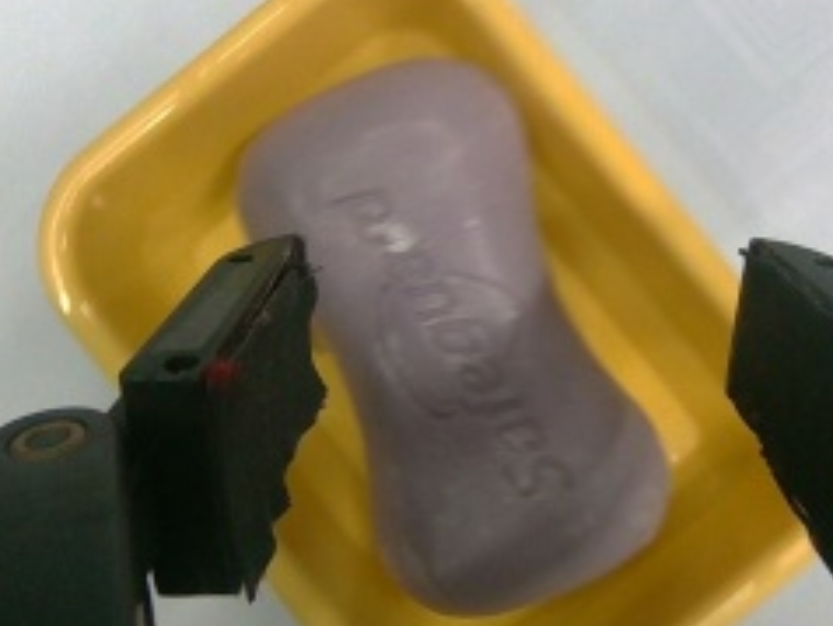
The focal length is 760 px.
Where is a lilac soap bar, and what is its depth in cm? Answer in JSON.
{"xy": [456, 375], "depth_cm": 12.3}
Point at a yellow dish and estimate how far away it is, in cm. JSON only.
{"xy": [134, 225], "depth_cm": 14.0}
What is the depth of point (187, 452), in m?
0.070
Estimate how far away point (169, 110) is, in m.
0.126
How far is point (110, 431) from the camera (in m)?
0.068
